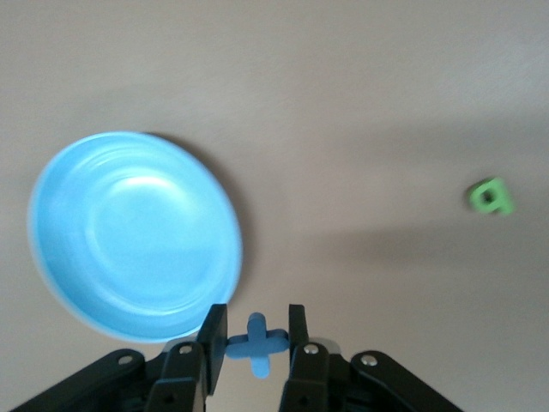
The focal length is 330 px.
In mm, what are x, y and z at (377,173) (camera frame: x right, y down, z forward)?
(84, -30, 278)

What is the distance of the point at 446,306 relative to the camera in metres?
0.299

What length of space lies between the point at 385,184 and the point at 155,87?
0.701 feet

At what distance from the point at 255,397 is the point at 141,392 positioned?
0.284 metres

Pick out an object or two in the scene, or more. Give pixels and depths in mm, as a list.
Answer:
- blue plate (133, 236): 317 mm

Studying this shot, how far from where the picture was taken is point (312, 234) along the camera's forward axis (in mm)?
298

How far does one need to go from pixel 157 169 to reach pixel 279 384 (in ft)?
0.811

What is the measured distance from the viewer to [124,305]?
333 mm

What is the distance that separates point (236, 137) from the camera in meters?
0.286

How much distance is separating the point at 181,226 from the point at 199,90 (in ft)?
0.399

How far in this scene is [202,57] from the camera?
274 mm

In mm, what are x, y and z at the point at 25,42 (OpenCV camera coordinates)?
(-221, -147, 290)

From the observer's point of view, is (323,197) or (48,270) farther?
(48,270)

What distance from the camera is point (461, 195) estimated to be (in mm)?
274

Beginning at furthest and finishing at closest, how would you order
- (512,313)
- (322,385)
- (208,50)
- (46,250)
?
(46,250), (512,313), (208,50), (322,385)

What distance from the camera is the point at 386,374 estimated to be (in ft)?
0.334

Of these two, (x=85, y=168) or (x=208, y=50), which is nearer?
(x=208, y=50)

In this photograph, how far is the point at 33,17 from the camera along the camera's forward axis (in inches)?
11.19
